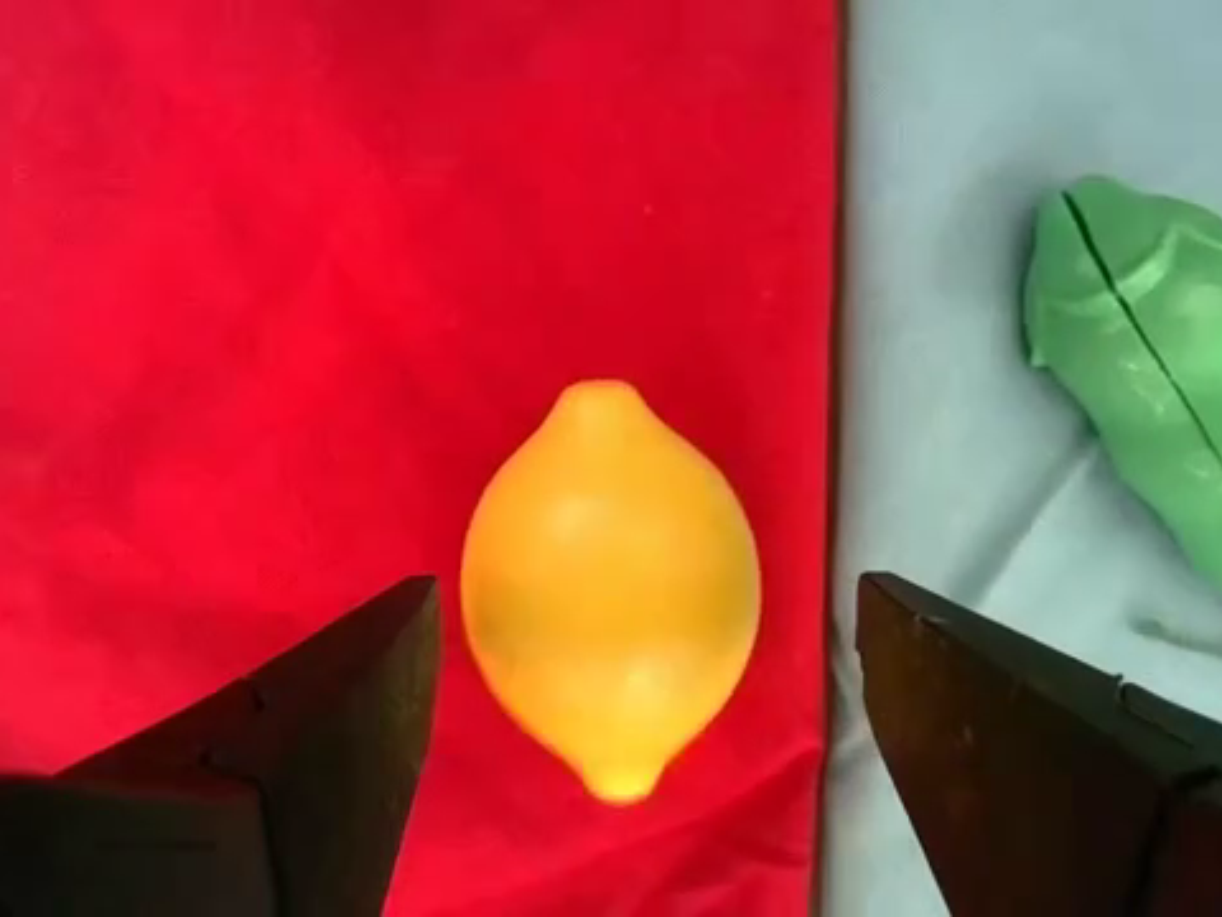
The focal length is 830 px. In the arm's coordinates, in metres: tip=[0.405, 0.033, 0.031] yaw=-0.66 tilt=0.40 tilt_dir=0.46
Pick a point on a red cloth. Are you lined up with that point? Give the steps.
Red cloth: at (110, 304)
Going straight down, the gripper lands at: (625, 611)
Error right in the picture ≈ -0.073 m
Error up in the picture ≈ 0.045 m
Picture right, in the arm's axes = (cos(yaw), sin(yaw)) = (cos(-0.66), sin(-0.66)) = (0.790, -0.613)
Picture up, in the arm's axes = (-sin(yaw), cos(yaw)) = (0.613, 0.790)
Move = error right × picture right + error up × picture up = -0.073 × (0.790, -0.613) + 0.045 × (0.613, 0.790) = (-0.030, 0.080) m
Goal = tip + move = (0.405, 0.033) + (-0.030, 0.080) = (0.375, 0.113) m
Length of the move = √((-0.030)² + 0.080²) = 0.085 m
Lined up (within 0.02 m)? 0.085 ≥ 0.02, so no
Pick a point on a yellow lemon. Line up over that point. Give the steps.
Yellow lemon: at (614, 587)
Going straight down, the gripper lands at: (625, 611)
Error right in the picture ≈ -0.002 m
Error up in the picture ≈ 0.005 m
Picture right, in the arm's axes = (cos(yaw), sin(yaw)) = (cos(-0.66), sin(-0.66)) = (0.790, -0.613)
Picture up, in the arm's axes = (-sin(yaw), cos(yaw)) = (0.613, 0.790)
Move = error right × picture right + error up × picture up = -0.002 × (0.790, -0.613) + 0.005 × (0.613, 0.790) = (0.001, 0.005) m
Goal = tip + move = (0.405, 0.033) + (0.001, 0.005) = (0.406, 0.038) m
Length of the move = √(0.001² + 0.005²) = 0.005 m
Lined up to begin with (within 0.02 m)? 0.005 < 0.02, so yes
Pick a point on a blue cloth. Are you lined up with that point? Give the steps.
Blue cloth: at (950, 154)
Going straight down, the gripper lands at: (625, 611)
Error right in the picture ≈ 0.066 m
Error up in the picture ≈ 0.074 m
Picture right, in the arm's axes = (cos(yaw), sin(yaw)) = (cos(-0.66), sin(-0.66)) = (0.790, -0.613)
Picture up, in the arm's axes = (-sin(yaw), cos(yaw)) = (0.613, 0.790)
Move = error right × picture right + error up × picture up = 0.066 × (0.790, -0.613) + 0.074 × (0.613, 0.790) = (0.098, 0.018) m
Goal = tip + move = (0.405, 0.033) + (0.098, 0.018) = (0.503, 0.051) m
Length of the move = √(0.098² + 0.018²) = 0.100 m
Lined up (within 0.02 m)? 0.100 ≥ 0.02, so no
